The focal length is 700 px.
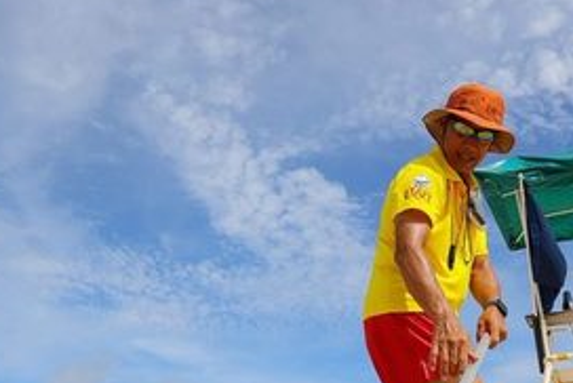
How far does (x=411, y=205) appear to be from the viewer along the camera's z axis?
289 centimetres

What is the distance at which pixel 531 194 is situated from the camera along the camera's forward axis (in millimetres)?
9312

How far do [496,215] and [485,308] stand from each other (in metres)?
7.06

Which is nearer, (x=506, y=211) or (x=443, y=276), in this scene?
(x=443, y=276)

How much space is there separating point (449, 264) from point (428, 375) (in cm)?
55

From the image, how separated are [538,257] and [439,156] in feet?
20.4

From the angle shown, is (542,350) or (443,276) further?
(542,350)

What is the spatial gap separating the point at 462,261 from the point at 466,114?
0.67 metres

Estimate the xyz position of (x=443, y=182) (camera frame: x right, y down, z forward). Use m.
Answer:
(0.71, -0.04, 3.07)

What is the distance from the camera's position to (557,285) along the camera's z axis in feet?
28.6

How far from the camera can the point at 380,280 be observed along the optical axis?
303 centimetres

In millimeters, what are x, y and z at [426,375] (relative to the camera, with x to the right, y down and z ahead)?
(577, 755, 2748)

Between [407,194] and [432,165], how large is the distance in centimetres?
27

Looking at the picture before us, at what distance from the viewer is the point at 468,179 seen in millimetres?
3289

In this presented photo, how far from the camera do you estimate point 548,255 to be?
28.4 feet

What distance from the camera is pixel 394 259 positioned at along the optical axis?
9.58ft

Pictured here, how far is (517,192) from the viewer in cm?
935

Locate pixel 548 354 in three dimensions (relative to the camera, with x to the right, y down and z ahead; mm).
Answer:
(3382, 2089, 8448)

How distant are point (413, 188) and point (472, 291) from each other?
2.67ft

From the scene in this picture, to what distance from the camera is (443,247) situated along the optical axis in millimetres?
3026
